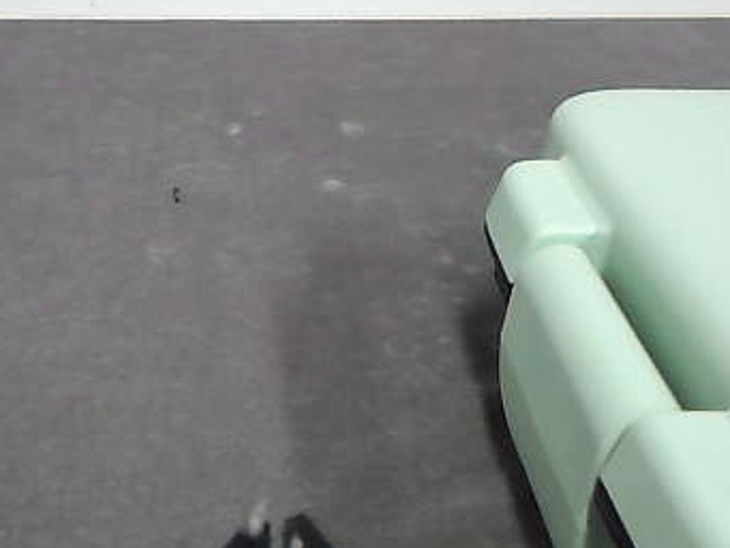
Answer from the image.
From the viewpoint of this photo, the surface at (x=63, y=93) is 560 mm away.
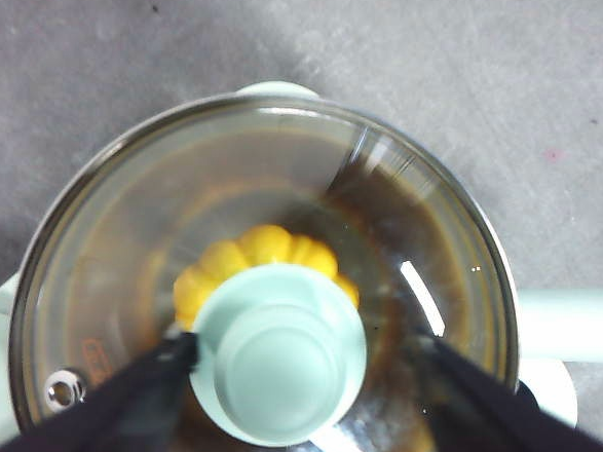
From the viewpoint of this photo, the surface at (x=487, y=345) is 158 mm away.
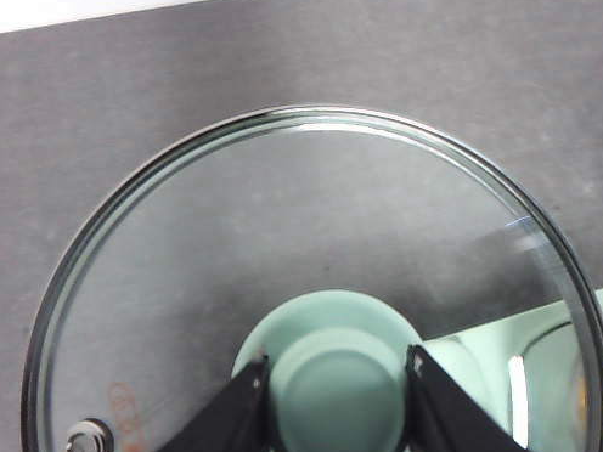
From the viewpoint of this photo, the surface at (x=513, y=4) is 581 mm away.
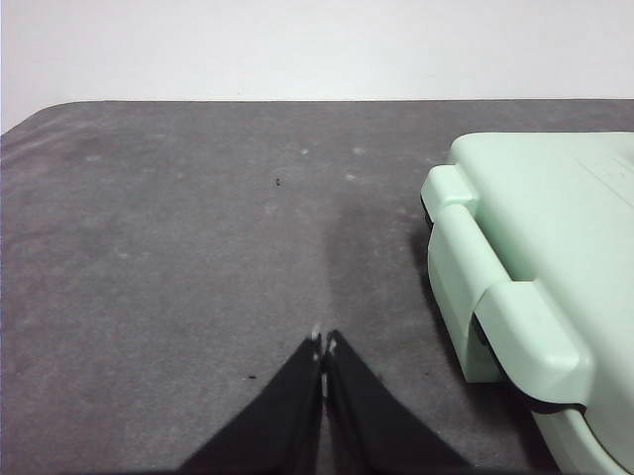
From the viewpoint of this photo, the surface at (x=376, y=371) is 260 mm away.
